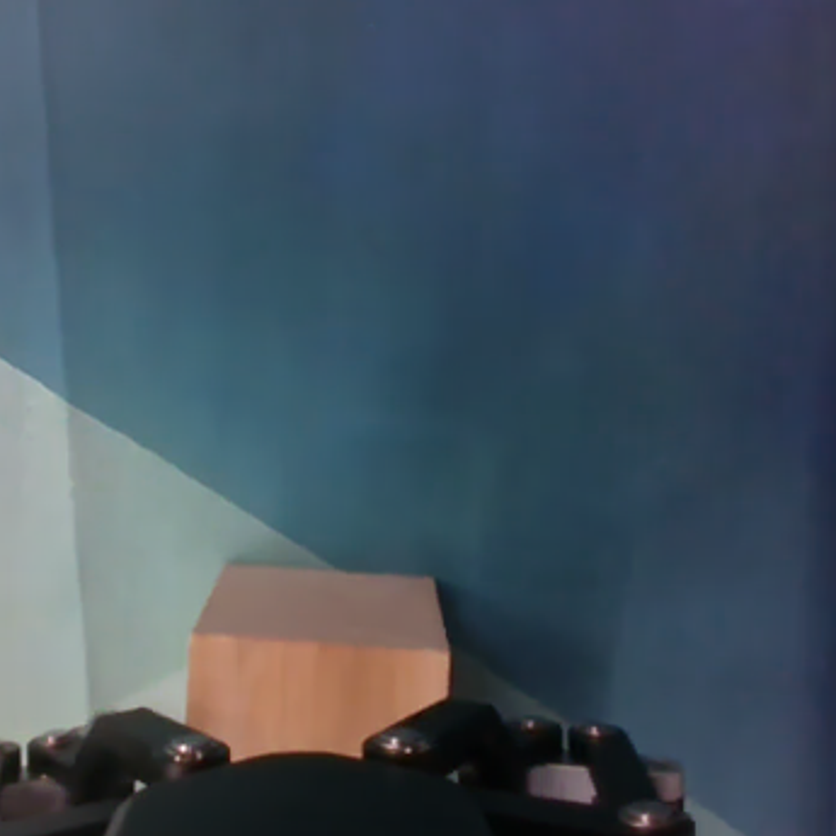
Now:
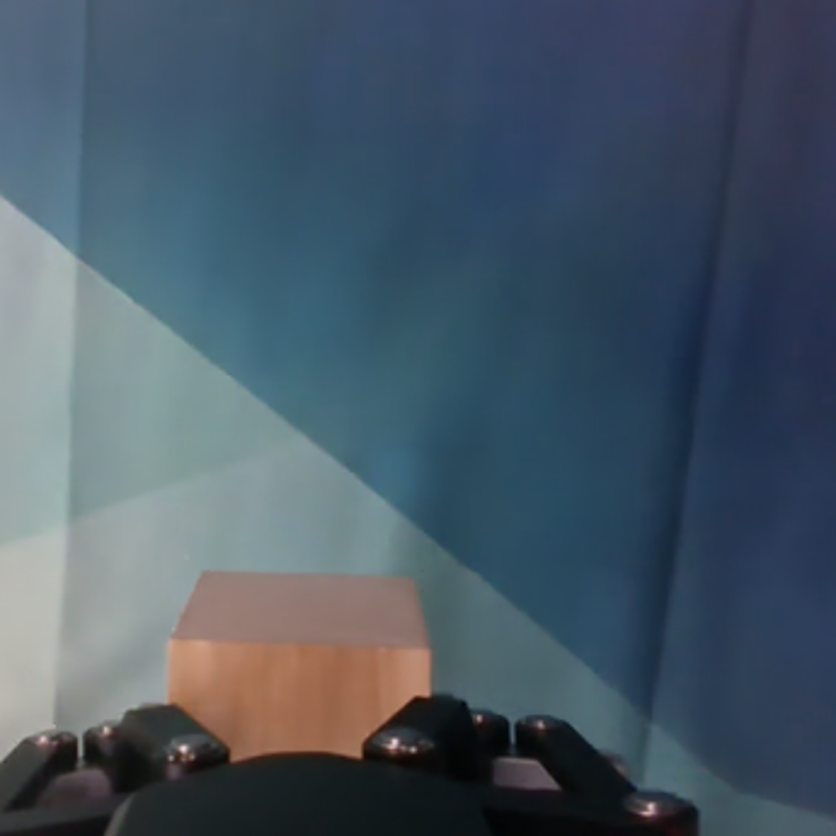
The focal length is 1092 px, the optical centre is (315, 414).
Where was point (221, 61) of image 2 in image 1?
[212, 153]
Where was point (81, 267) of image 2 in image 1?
[74, 412]
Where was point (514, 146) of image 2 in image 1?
[578, 211]
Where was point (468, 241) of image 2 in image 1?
[534, 331]
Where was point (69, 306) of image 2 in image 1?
[64, 459]
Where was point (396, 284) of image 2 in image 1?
[450, 393]
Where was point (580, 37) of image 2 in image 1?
[646, 69]
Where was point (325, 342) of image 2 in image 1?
[372, 471]
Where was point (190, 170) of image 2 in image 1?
[189, 285]
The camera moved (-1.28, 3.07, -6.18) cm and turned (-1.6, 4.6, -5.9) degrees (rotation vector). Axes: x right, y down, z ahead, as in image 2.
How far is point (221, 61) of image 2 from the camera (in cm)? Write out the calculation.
In image 1: (212, 153)
Lens distortion: small
Without the rotation = (212, 153) rotated by (1.6, -4.6, 5.9) degrees = (151, 104)
Shift in x = 151 - 221 = -70 px
Pixels from centre = 151 - 315 = -164 px
Depth = (focal length * move right - pixels from centre * move ahead) / shift = (1092 * (-1.28) - (-164) * (-6.18)) / (-70) = (-1397.76 - 1013.52) / (-70) = -2411.28 / (-70) = 34.4 cm
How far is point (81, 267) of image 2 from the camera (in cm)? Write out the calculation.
In image 1: (74, 412)
Lens distortion: small
Without the rotation = (74, 412) rotated by (1.6, -4.6, 5.9) degrees = (-17, 351)
Shift in x = -17 - 81 = -98 px
Pixels from centre = -17 - 315 = -332 px
Depth = (focal length * move right - pixels from centre * move ahead) / shift = (1092 * (-1.28) - (-332) * (-6.18)) / (-98) = (-1397.76 - 2051.76) / (-98) = -3449.52 / (-98) = 35.2 cm
